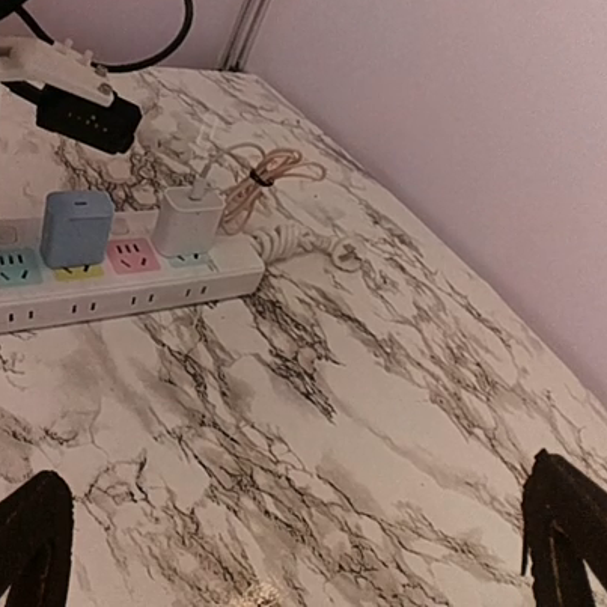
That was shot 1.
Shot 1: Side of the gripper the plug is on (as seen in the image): left
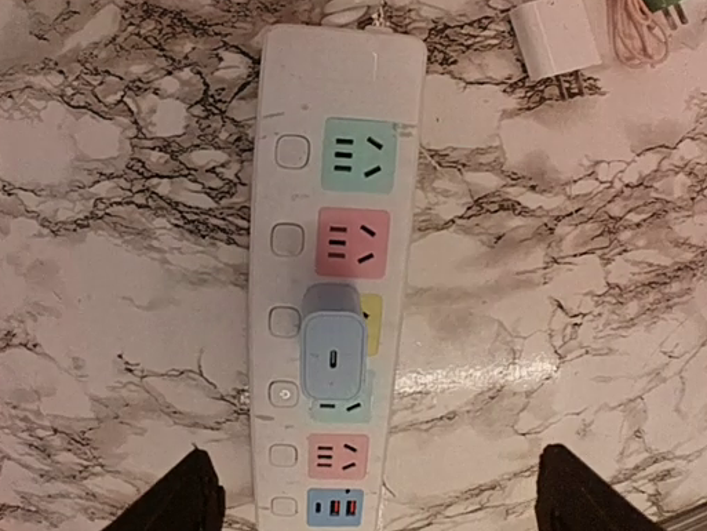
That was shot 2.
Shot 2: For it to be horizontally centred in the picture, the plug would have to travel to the left.
